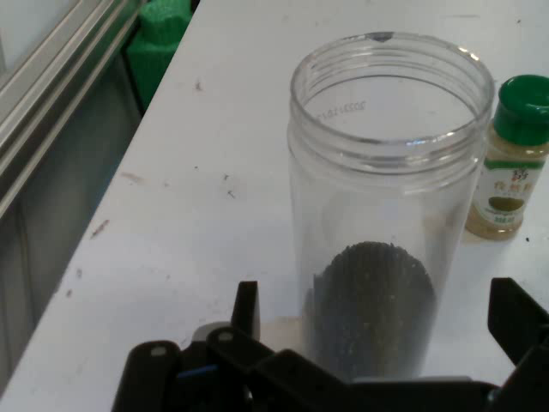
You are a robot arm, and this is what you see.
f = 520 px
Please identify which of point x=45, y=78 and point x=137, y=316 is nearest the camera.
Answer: Point x=137, y=316
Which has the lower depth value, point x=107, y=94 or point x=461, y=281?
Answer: Point x=461, y=281
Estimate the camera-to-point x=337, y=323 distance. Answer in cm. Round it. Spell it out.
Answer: Twenty-one centimetres
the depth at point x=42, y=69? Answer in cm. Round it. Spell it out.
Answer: Fifty-seven centimetres
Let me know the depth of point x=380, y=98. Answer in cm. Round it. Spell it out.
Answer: Twenty centimetres
